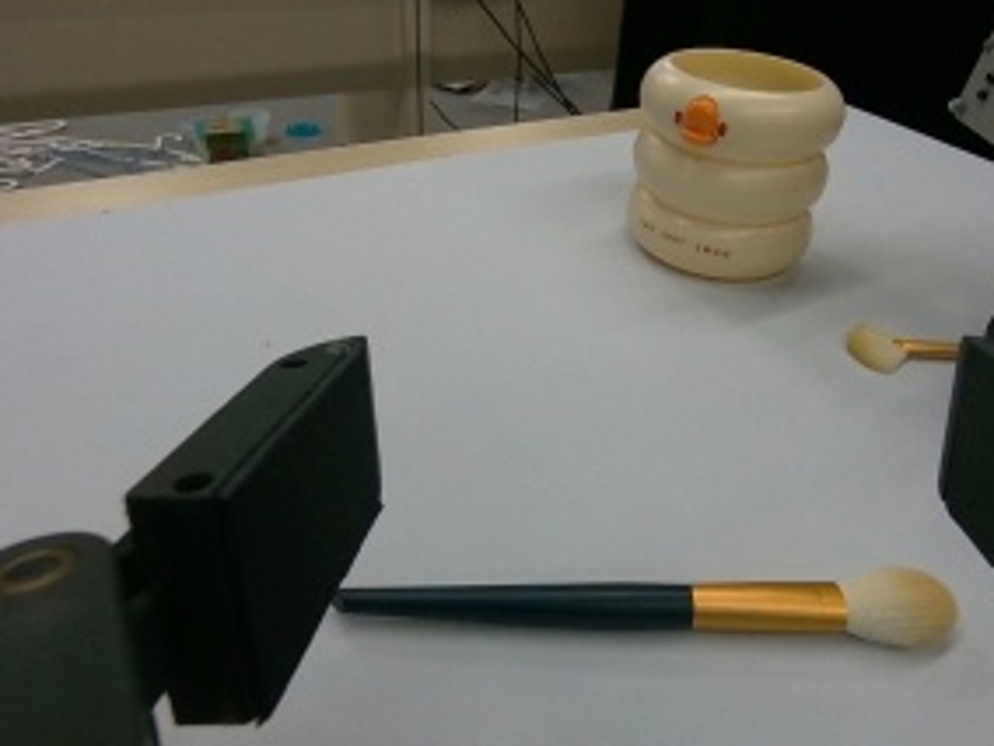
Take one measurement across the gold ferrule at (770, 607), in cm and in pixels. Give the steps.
True size ≈ 4.5 cm
Edge pixels: (694, 607), (845, 607)
Size in pixels = 845 − 694 = 151 px
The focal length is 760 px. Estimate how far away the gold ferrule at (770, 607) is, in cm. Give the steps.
Distance from the camera = focal length × true size ÷ size in pixels = 760 × 4.5 ÷ 151 = 22.6 cm
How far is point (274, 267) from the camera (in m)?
0.371
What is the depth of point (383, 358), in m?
0.320
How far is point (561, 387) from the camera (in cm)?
31.6
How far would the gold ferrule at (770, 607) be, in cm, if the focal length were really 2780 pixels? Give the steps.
Distance from the camera = focal length × true size ÷ size in pixels = 2780 × 4.5 ÷ 151 = 82.8 cm
